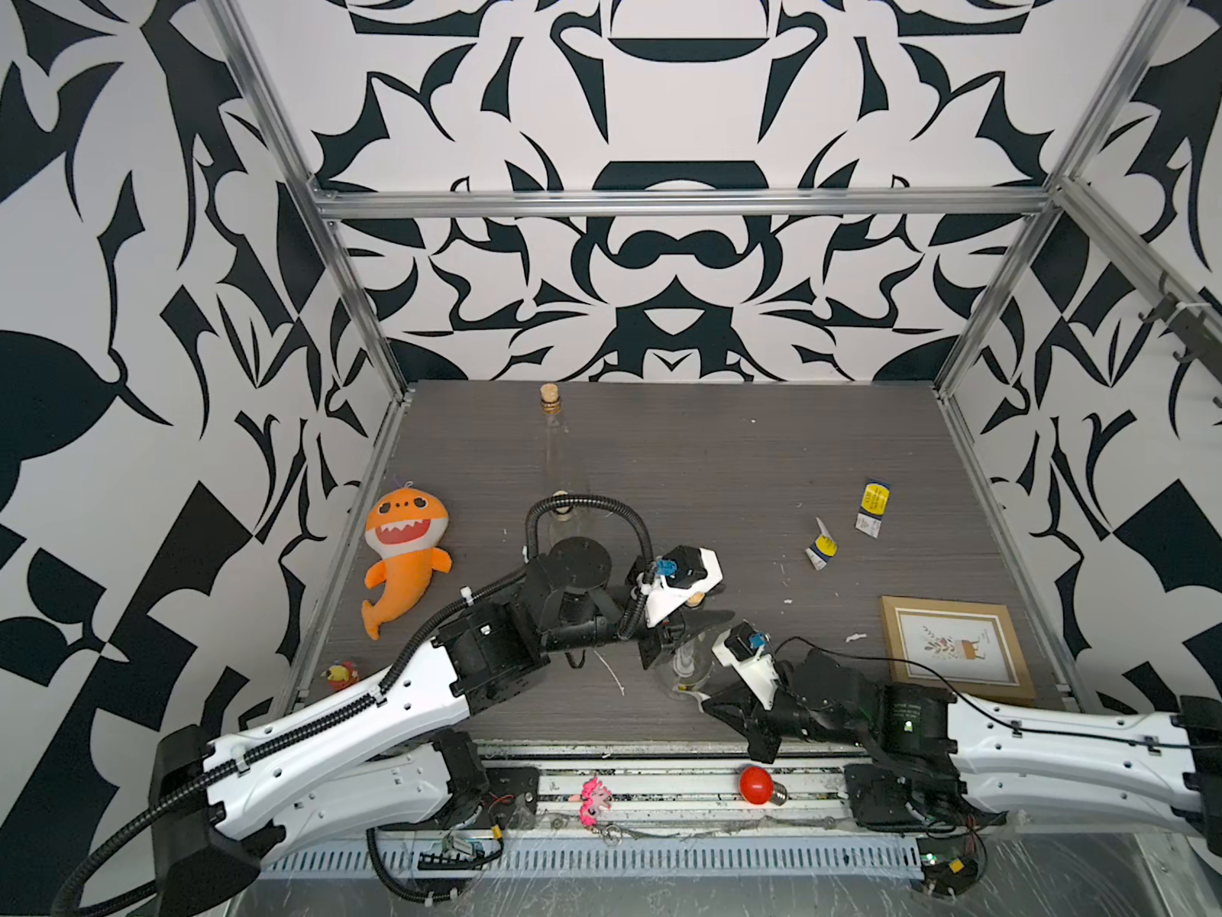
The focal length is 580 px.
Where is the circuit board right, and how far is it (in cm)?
(948, 865), 71.8 cm
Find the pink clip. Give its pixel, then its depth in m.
(596, 798), 0.749 m
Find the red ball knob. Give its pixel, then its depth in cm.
(757, 785), 73.7 cm
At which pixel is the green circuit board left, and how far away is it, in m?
(459, 851), 0.694 m
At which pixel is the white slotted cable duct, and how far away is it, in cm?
(527, 858), 71.7 cm
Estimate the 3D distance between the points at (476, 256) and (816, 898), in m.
1.067
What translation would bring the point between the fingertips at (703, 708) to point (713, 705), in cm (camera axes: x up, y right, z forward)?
1.2, 1.1, -1.9
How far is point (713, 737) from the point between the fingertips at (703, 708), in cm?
9.7
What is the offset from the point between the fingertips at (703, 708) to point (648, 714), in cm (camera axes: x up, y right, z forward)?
-4.7, -7.0, 8.5
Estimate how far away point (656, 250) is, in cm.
103.6
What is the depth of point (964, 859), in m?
0.721
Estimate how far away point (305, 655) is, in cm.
92.3
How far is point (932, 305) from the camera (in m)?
1.121
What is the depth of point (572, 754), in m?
0.810
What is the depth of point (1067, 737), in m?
0.509
